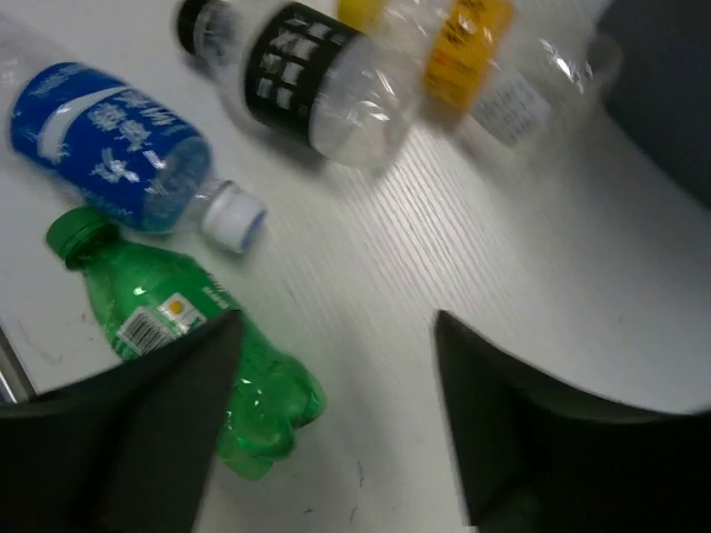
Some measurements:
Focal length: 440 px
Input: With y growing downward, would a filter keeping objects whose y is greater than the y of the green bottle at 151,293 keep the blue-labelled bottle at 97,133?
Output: no
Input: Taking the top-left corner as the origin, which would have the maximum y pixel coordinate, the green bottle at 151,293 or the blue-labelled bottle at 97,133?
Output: the green bottle
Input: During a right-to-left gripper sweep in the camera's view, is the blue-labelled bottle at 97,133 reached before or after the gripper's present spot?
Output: after
